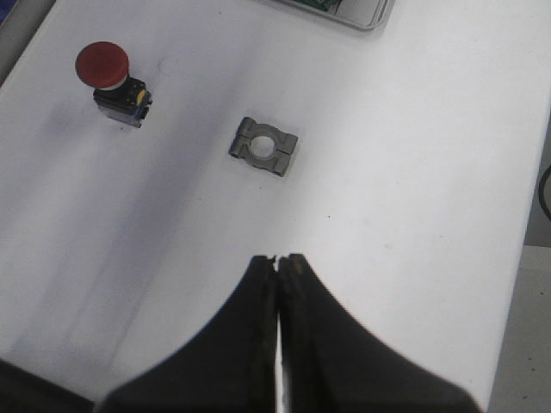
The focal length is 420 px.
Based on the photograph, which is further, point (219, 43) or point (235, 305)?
point (219, 43)

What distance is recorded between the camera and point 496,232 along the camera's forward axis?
1.217ft

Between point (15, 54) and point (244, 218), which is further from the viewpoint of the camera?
point (15, 54)

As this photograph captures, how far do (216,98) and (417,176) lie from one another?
0.198 metres

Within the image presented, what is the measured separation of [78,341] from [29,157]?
0.532 feet

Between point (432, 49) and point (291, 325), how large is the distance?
39.5cm

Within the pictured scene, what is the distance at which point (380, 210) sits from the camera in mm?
373

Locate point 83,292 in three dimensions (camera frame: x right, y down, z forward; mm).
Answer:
(-155, 84, 342)

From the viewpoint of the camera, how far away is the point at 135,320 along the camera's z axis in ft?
1.110

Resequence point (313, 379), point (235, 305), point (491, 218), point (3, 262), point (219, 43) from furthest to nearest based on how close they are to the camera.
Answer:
point (219, 43) → point (491, 218) → point (3, 262) → point (235, 305) → point (313, 379)

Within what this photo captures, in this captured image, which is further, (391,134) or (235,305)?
(391,134)

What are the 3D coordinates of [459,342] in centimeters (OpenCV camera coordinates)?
(14.8, 12.6, 34.5)

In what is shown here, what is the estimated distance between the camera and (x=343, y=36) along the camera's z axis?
42.0 centimetres

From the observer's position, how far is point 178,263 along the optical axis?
1.154 ft

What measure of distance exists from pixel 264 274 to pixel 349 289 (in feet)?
0.855

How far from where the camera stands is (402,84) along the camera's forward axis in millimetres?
408

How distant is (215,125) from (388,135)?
0.160m

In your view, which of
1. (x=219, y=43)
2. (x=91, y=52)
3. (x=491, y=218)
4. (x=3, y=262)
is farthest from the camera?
(x=219, y=43)

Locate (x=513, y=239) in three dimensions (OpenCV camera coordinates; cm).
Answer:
(20.6, 4.5, 37.0)

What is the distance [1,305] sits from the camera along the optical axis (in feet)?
1.102

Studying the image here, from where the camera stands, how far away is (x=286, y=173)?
37.8cm

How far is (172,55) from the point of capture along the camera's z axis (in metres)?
0.404

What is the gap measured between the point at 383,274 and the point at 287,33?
0.813 ft
